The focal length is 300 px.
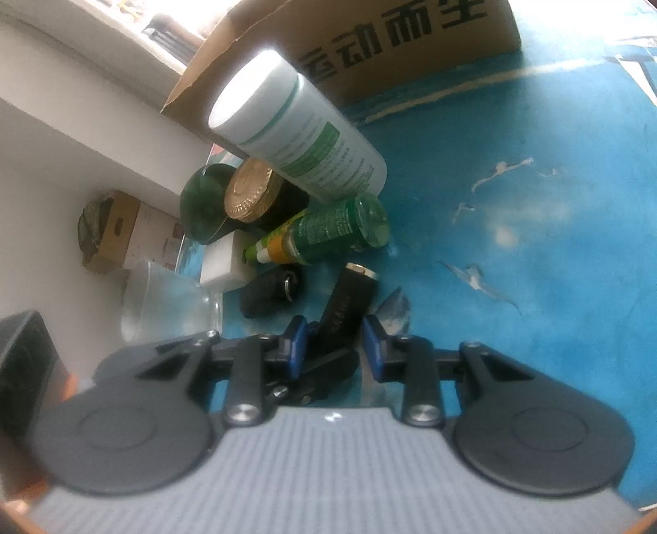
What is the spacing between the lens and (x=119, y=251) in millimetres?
1048

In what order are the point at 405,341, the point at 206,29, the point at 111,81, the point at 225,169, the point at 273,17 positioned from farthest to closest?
1. the point at 206,29
2. the point at 111,81
3. the point at 225,169
4. the point at 273,17
5. the point at 405,341

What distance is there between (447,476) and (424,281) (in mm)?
134

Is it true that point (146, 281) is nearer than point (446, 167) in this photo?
No

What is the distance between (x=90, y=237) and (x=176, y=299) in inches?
50.98

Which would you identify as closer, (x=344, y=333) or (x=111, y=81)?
(x=344, y=333)

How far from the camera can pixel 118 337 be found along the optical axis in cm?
127.6

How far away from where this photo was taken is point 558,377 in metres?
0.107

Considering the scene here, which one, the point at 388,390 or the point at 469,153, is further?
the point at 469,153

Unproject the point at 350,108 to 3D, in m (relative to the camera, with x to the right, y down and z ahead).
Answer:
(0.013, -0.129, 0.254)

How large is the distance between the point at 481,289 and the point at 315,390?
3.91 inches

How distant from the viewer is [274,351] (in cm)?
9.7

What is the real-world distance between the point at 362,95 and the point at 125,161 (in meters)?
1.068

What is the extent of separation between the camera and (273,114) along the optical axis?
137 mm

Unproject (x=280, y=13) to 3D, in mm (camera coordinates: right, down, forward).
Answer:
(-37, -158, 153)

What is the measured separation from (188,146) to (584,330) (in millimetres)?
1359

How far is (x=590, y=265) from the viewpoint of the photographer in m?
0.113

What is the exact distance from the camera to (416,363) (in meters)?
0.079

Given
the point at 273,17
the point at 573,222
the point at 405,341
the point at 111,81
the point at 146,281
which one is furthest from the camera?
the point at 111,81

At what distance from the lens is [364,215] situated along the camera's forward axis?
0.174 metres

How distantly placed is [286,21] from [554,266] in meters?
0.222

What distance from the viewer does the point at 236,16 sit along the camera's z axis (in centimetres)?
33.1

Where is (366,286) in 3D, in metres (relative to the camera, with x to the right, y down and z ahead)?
(0.015, 0.018, 0.149)
